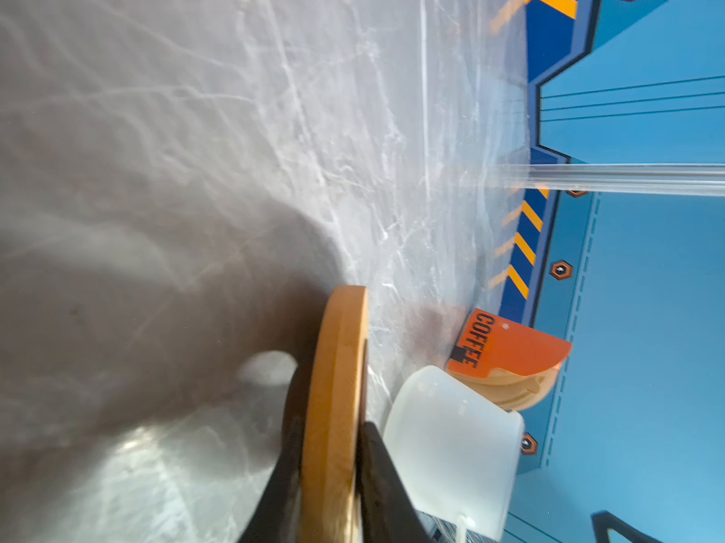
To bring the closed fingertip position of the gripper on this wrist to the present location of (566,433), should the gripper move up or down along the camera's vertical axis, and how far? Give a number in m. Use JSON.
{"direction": "down", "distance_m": 0.287}

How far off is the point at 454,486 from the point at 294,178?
0.211 meters

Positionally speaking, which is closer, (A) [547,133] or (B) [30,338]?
(B) [30,338]

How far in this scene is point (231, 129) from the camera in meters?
0.086

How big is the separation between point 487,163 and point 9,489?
42.9cm

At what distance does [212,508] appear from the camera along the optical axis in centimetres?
10.3

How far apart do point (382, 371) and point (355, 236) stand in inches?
4.15

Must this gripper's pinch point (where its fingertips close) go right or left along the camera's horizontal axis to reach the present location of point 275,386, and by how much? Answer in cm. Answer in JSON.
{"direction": "left", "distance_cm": 2.5}

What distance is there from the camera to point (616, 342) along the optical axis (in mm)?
725

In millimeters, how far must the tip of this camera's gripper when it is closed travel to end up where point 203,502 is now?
50

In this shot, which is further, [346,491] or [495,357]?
[495,357]

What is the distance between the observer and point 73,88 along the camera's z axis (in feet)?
0.181

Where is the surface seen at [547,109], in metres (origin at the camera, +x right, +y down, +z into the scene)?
(0.357, -0.296, 0.626)

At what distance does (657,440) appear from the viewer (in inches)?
26.51

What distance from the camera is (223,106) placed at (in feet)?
0.272

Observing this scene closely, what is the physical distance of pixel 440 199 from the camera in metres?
0.257

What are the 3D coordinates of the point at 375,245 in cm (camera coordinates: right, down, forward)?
(0.7, -1.4, 17.6)

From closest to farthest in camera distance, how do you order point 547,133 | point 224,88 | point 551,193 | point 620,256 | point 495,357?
1. point 224,88
2. point 495,357
3. point 547,133
4. point 620,256
5. point 551,193

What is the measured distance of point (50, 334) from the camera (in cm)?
5.8

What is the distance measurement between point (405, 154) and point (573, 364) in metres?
0.765

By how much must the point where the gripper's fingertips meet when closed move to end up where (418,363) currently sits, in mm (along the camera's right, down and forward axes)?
(60, 30, 195)

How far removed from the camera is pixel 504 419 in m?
0.236

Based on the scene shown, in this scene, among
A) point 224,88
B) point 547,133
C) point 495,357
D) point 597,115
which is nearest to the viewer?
point 224,88

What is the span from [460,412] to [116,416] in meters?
0.217

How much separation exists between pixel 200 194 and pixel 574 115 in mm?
757

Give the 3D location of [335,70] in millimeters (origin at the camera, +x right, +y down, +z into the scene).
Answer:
(-12, -76, 121)
